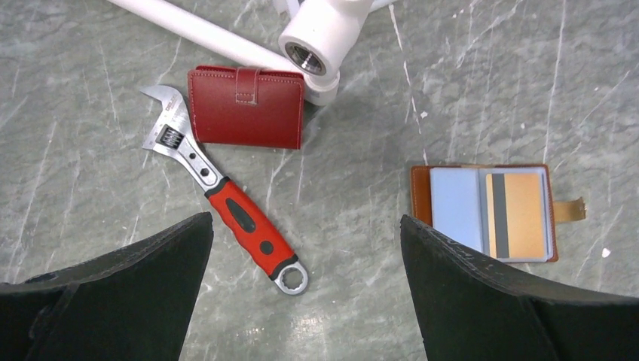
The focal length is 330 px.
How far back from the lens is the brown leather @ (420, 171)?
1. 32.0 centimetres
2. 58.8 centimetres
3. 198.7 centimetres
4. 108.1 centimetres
1
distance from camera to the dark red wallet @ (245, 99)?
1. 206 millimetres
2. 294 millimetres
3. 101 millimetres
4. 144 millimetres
2
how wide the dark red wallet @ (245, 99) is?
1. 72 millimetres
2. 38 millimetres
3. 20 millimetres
1
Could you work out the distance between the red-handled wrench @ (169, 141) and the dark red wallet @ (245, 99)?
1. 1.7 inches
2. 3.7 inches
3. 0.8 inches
2
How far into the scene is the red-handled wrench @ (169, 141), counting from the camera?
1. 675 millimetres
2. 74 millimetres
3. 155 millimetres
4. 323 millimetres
4
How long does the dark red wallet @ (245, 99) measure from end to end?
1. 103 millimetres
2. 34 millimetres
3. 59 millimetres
1
